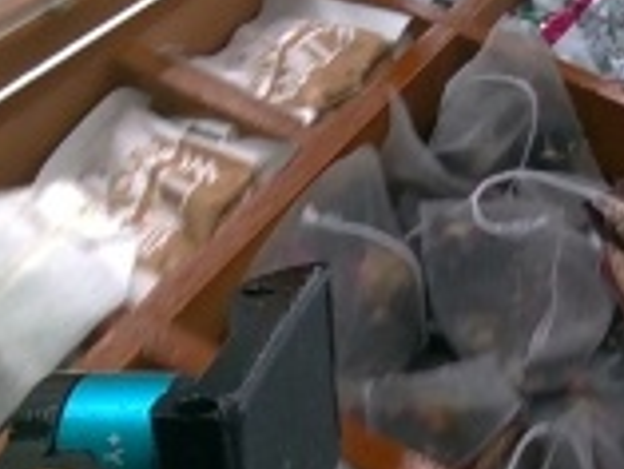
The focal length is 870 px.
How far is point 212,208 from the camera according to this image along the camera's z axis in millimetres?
201

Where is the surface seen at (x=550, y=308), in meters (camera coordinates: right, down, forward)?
(0.049, 0.015, 0.172)

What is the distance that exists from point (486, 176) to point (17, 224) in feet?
0.331

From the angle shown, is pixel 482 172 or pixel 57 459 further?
pixel 482 172

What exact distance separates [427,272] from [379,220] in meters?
0.016

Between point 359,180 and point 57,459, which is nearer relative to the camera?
point 57,459

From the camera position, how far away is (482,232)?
186 mm

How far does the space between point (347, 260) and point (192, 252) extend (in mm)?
34

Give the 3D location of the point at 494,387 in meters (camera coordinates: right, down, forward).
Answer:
(0.035, 0.029, 0.160)

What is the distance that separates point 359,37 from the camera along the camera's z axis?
242 mm

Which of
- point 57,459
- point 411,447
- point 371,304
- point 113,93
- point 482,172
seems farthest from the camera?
point 113,93

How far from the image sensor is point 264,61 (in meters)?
0.237

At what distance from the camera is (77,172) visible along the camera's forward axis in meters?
0.213

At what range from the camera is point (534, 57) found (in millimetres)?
220

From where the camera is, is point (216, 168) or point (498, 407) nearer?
point (498, 407)

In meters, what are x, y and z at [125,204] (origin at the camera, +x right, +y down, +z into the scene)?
(-0.040, -0.006, 0.204)

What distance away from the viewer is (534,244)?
7.00 inches

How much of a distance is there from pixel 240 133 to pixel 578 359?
0.097m

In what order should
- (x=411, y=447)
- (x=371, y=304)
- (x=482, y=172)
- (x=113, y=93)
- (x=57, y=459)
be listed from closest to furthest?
1. (x=57, y=459)
2. (x=411, y=447)
3. (x=371, y=304)
4. (x=482, y=172)
5. (x=113, y=93)

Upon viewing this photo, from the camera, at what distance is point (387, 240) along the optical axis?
186 mm

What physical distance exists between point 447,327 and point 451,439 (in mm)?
28

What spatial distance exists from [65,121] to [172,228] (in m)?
0.041

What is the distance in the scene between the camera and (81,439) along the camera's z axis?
8.2 centimetres
